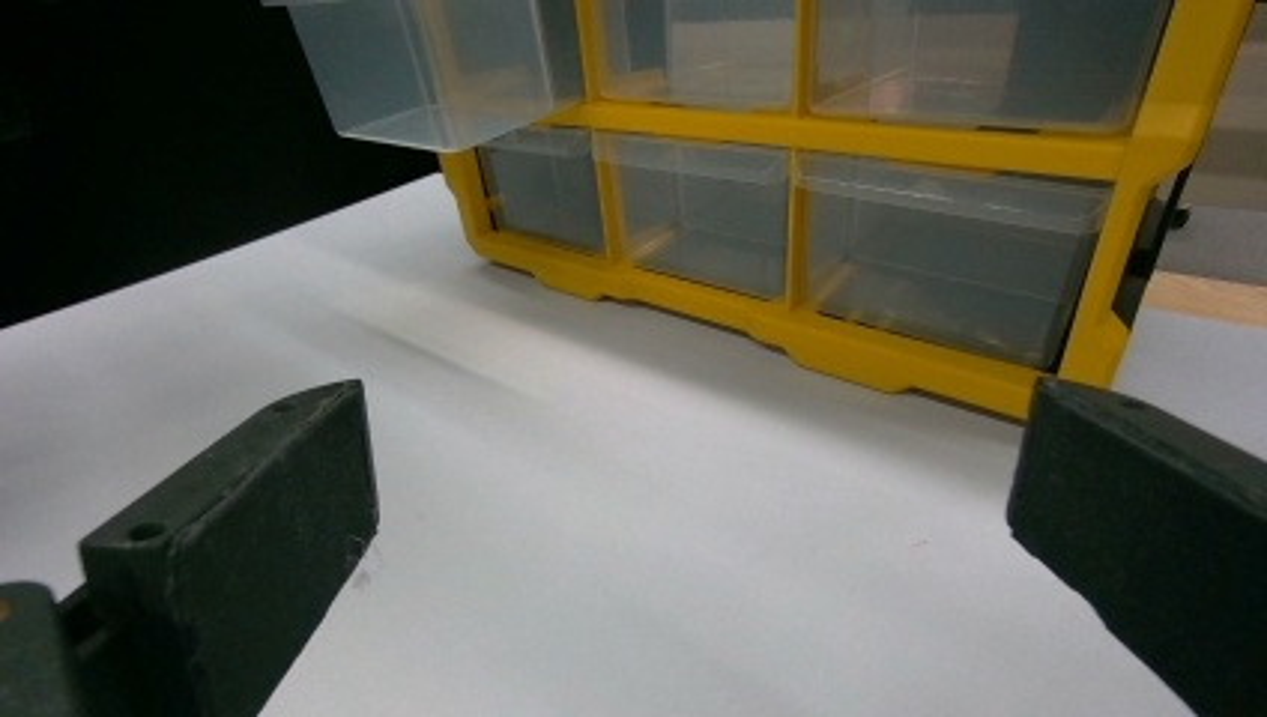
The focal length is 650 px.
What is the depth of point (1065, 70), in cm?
21.4
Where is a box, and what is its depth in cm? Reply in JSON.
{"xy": [948, 255], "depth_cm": 27.1}
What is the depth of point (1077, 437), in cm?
8.0
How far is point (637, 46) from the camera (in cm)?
32.1
